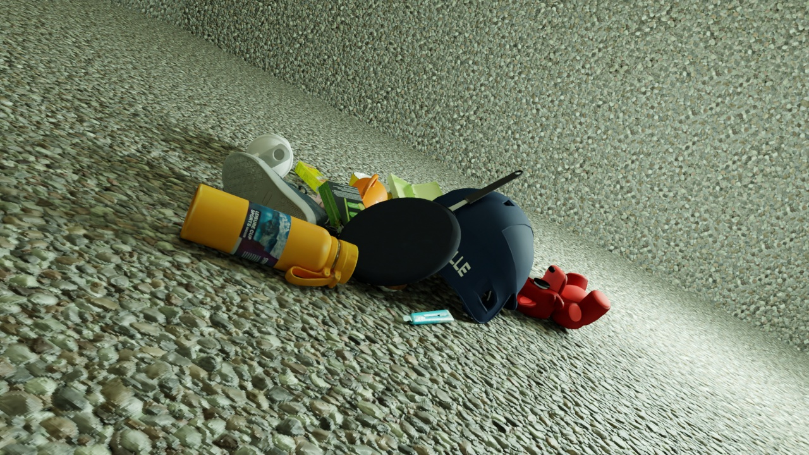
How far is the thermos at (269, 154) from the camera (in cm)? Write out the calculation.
Edge pixels: (253, 139), (292, 166)
Actual span across the line of sight ≈ 10.1 cm
Span in the image = √((292 − 253)² + (166 − 139)²) = 47 px
Focal length ≈ 580 px
Distance from the camera = focal length × actual span / span in the image = 580 × 10.1 / 47 = 124.6 cm
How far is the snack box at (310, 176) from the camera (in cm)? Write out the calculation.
Edge pixels: (297, 162), (321, 184)
Actual span across the line of sight ≈ 7.5 cm
Span in the image = √((321 − 297)² + (184 − 162)²) = 33 px
Distance from the camera = focal length × actual span / span in the image = 580 × 7.5 / 33 = 131.8 cm
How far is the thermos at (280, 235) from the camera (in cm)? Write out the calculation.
Edge pixels: (187, 211), (352, 272)
Actual span across the line of sight ≈ 24.2 cm
Span in the image = √((352 − 187)² + (272 − 211)²) = 176 px
Distance from the camera = focal length × actual span / span in the image = 580 × 24.2 / 176 = 79.8 cm
